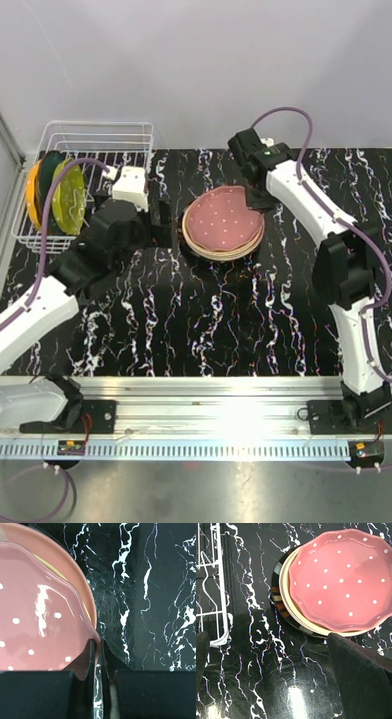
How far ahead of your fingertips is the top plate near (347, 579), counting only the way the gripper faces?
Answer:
The approach depth from the fingertips to the top plate near (347, 579) is about 0.198 meters.
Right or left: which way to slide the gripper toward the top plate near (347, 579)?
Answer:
The top plate near (347, 579) lies to the gripper's right.
